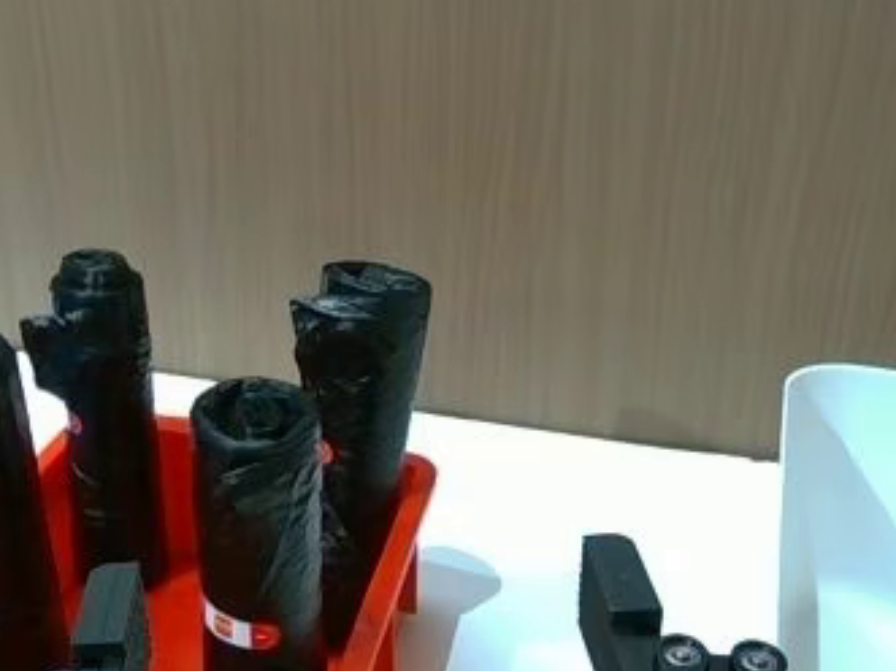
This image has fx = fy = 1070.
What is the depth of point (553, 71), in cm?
56.4
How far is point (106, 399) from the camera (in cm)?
46.1
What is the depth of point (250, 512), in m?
0.324
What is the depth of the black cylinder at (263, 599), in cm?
34.7
